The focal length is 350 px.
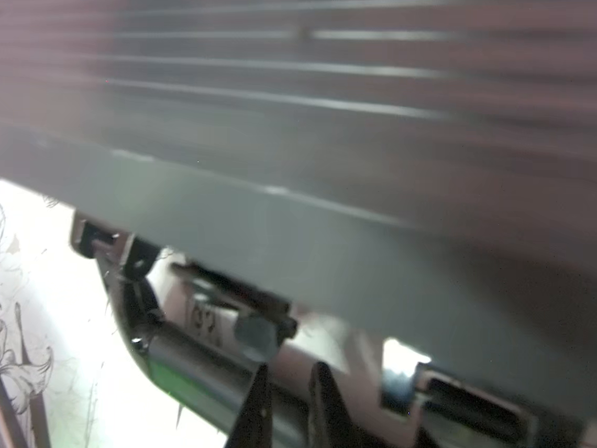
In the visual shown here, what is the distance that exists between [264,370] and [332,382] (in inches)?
0.69

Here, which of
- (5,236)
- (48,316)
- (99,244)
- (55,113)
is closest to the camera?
(55,113)

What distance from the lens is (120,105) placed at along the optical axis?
0.207 ft

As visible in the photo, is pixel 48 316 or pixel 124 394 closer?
pixel 124 394

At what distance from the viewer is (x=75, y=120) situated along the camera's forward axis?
0.220 ft

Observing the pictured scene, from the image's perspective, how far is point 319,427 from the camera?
7.7 cm

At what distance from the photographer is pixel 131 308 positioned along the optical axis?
0.136 m

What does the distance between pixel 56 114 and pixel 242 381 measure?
3.70 inches

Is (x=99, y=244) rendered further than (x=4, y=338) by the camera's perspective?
No

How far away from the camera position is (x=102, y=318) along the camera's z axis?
0.185 m

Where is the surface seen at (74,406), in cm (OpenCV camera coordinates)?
(-11.0, 8.2, 17.9)

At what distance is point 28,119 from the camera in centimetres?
7.4

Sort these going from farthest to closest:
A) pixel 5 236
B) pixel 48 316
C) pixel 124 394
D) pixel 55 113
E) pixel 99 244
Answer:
pixel 5 236, pixel 48 316, pixel 124 394, pixel 99 244, pixel 55 113

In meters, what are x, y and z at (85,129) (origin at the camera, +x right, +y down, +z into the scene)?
(-0.041, -0.017, 0.065)

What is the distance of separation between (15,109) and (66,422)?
159mm

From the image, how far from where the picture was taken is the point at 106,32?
0.073m

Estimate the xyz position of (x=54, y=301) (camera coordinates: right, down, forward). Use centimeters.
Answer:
(-13.9, 4.0, 20.2)

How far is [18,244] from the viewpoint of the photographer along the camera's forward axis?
228mm

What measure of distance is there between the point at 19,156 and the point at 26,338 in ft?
0.560

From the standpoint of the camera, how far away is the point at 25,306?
0.691 ft

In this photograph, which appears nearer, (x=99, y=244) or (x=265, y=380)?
(x=265, y=380)

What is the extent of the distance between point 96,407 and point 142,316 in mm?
67

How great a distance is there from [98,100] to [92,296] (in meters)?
0.155
